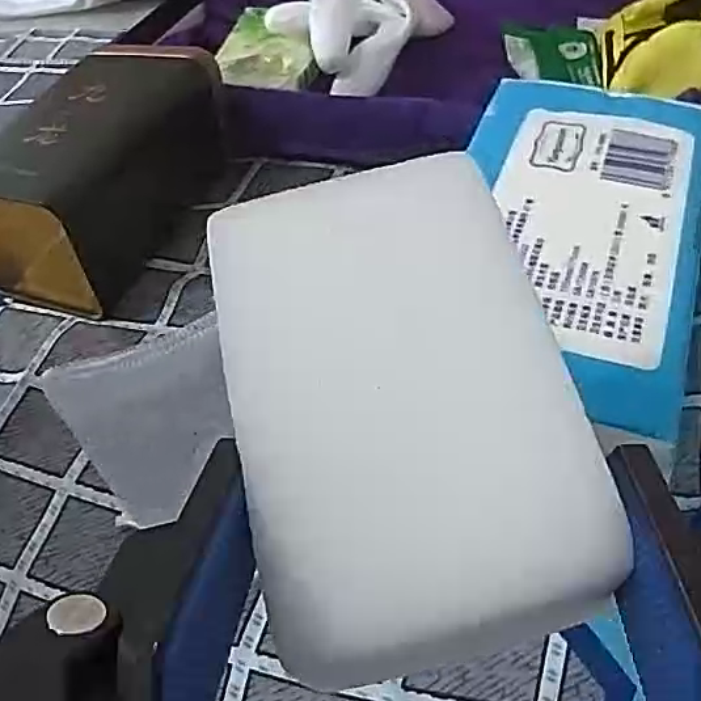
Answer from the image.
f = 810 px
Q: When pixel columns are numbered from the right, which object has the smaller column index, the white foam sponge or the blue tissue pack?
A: the blue tissue pack
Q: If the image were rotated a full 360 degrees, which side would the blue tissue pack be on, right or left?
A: right
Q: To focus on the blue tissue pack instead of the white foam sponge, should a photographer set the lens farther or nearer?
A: farther
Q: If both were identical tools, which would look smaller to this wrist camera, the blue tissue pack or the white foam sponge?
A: the blue tissue pack
